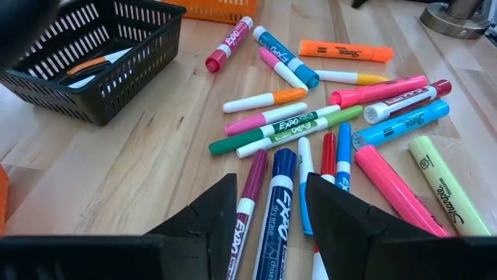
Compared with the jaws, the green-capped white pen @ (290,125) is off to the right.
To be level with the green-capped white pen @ (290,125), the gripper must still advance 11.9 cm.
Lining up the fingers on the dark blue EXPO pen @ (279,209) means moving them 0.9 cm to the right and 4.2 cm down.
Relative to the camera, the dark blue EXPO pen @ (279,209) sits at a depth of 16.5 cm.
